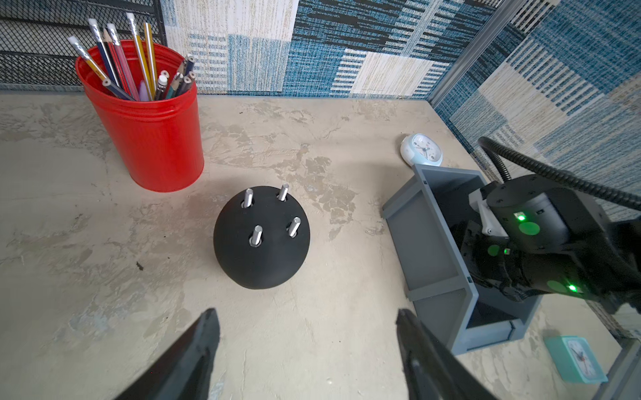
How far must the end effector travel sideways and vertically to aim directly at the tall red cylindrical cup at (152, 129)?
A: right: 17 cm, up: 4 cm
B: left: 17 cm, up: 4 cm
C: right: 17 cm, down: 4 cm
D: left: 17 cm, down: 4 cm
B
If the gripper were to line up with the grey bin at (466, 313), would it shift left or right?
A: left
B: right
B
remaining TCP advance to the grey bin at (466, 313)?
A: 23 cm
B: 6 cm
C: 12 cm
C
fingertips to the tall red cylindrical cup at (152, 129), forward component along the gripper's axis only?
A: 29 cm
B: 19 cm
B
